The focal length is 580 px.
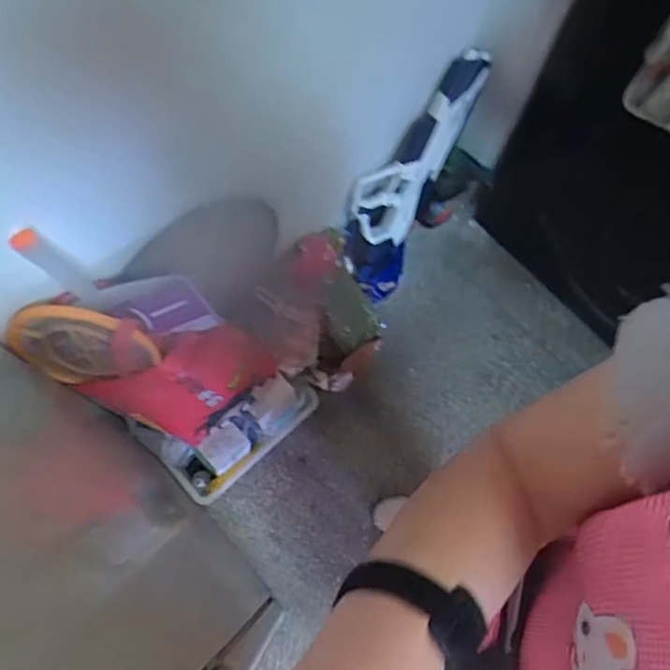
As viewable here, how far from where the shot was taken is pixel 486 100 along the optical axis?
1.229m

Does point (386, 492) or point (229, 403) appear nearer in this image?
point (229, 403)

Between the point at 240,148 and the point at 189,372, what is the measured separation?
1.382 ft

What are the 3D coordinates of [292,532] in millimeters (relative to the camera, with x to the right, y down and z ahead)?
(-107, 499, 1467)

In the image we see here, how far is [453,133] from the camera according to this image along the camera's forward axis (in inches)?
49.44

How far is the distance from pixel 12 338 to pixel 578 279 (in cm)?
139.2

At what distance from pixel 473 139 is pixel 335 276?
0.442 metres

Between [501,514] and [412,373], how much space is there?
1.238 metres

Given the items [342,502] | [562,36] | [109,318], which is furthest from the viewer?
[342,502]

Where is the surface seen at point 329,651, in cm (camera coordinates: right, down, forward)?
(-0.3, 15.4, 28.3)

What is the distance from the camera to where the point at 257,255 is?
123.8 cm

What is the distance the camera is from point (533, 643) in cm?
46.2

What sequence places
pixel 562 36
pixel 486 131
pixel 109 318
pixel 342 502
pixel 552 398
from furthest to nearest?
pixel 342 502 → pixel 486 131 → pixel 562 36 → pixel 109 318 → pixel 552 398

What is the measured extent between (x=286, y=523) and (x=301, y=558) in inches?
3.58

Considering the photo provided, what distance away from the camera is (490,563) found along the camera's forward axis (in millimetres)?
347

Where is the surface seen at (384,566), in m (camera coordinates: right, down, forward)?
(0.027, 0.126, 0.318)

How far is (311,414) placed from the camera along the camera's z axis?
1.531 metres

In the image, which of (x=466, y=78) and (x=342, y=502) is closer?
(x=466, y=78)

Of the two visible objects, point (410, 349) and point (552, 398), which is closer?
point (552, 398)

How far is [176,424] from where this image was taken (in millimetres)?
1186

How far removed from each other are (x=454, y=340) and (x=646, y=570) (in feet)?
4.386

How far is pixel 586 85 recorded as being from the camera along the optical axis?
1294 mm

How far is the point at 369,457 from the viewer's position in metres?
1.542
